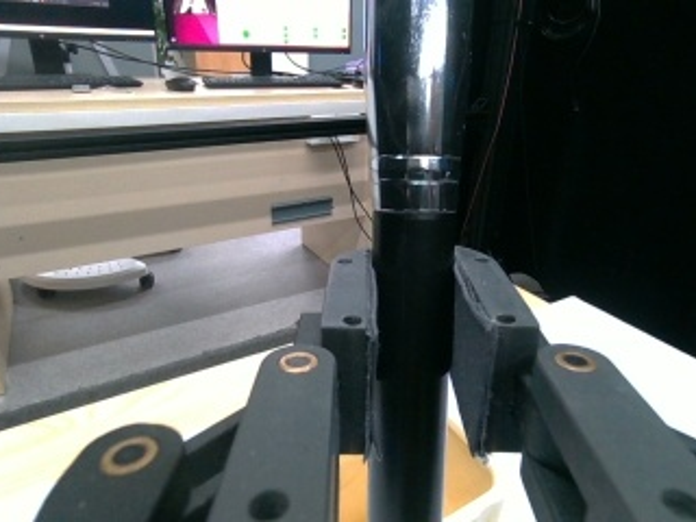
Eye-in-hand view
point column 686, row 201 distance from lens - 108.2cm
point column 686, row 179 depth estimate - 107.3cm
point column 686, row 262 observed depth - 111.0cm
